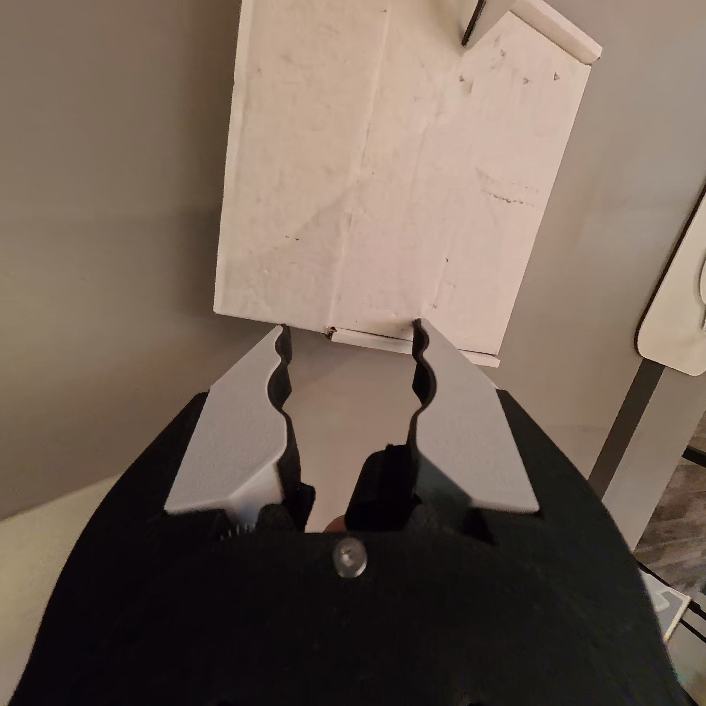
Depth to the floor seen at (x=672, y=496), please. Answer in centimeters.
224.6 centimeters.
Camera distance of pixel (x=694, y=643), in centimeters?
323.0 centimeters.
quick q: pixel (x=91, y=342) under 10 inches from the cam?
Yes.
